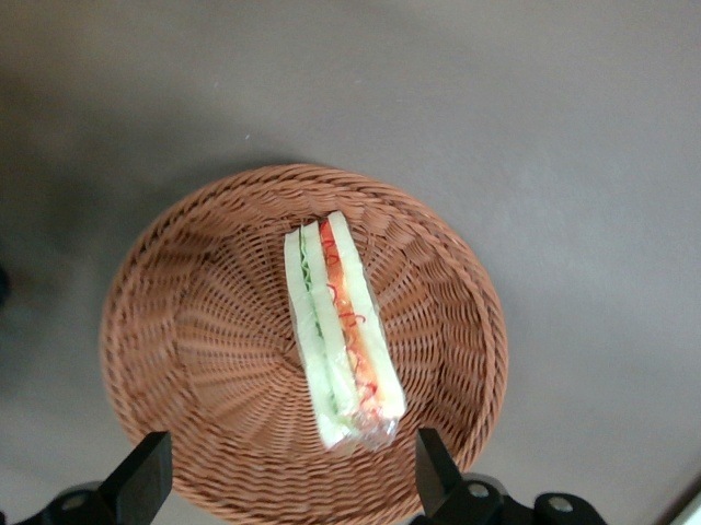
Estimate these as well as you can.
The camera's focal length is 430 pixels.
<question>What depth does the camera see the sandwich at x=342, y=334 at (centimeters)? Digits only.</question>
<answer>25.1</answer>
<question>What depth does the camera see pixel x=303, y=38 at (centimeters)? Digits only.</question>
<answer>30.1</answer>
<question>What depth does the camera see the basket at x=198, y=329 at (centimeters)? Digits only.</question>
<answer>33.8</answer>
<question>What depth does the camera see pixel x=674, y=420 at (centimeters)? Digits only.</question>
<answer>37.2</answer>
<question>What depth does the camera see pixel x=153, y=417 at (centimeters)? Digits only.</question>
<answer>32.7</answer>
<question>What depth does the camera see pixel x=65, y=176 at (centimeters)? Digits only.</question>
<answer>32.4</answer>
